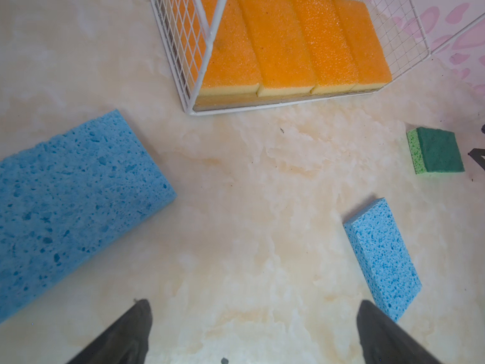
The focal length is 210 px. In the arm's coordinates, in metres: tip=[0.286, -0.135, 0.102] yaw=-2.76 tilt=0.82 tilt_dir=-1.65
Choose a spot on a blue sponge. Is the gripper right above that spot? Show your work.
Blue sponge: at (45, 207)
Spot straight below the gripper: (200, 283)
Error right in the picture ≈ -0.102 m
Error up in the picture ≈ 0.051 m
Picture right, in the arm's axes = (cos(yaw), sin(yaw)) = (cos(-2.76), sin(-2.76)) = (-0.928, -0.372)
Picture up, in the arm's axes = (-sin(yaw), cos(yaw)) = (0.372, -0.928)
Move = error right · picture right + error up · picture up = -0.102 · (-0.928, -0.372) + 0.051 · (0.372, -0.928) = (0.114, -0.009) m
New position = tip + move = (0.286, -0.135) + (0.114, -0.009) = (0.400, -0.144) m
Length of the move = √(0.114² + (-0.009)²) = 0.114 m
Lined up (within 0.02 m)? 0.114 ≥ 0.02, so no
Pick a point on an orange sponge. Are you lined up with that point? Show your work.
Orange sponge: at (335, 68)
Spot straight below the gripper: (200, 283)
Error right in the picture ≈ 0.140 m
Error up in the picture ≈ 0.221 m
Picture right, in the arm's axes = (cos(yaw), sin(yaw)) = (cos(-2.76), sin(-2.76)) = (-0.928, -0.372)
Picture up, in the arm's axes = (-sin(yaw), cos(yaw)) = (0.372, -0.928)
Move = error right · picture right + error up · picture up = 0.140 · (-0.928, -0.372) + 0.221 · (0.372, -0.928) = (-0.048, -0.257) m
New position = tip + move = (0.286, -0.135) + (-0.048, -0.257) = (0.238, -0.392) m
Length of the move = √((-0.048)² + (-0.257)²) = 0.261 m
Lined up (within 0.02 m)? 0.261 ≥ 0.02, so no
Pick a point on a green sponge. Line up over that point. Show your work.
Green sponge: at (435, 150)
Spot straight below the gripper: (200, 283)
Error right in the picture ≈ 0.365 m
Error up in the picture ≈ 0.168 m
Picture right, in the arm's axes = (cos(yaw), sin(yaw)) = (cos(-2.76), sin(-2.76)) = (-0.928, -0.372)
Picture up, in the arm's axes = (-sin(yaw), cos(yaw)) = (0.372, -0.928)
Move = error right · picture right + error up · picture up = 0.365 · (-0.928, -0.372) + 0.168 · (0.372, -0.928) = (-0.276, -0.292) m
New position = tip + move = (0.286, -0.135) + (-0.276, -0.292) = (0.010, -0.427) m
Length of the move = √((-0.276)² + (-0.292)²) = 0.402 m
Lined up to begin with (within 0.02 m)? 0.402 ≥ 0.02, so no
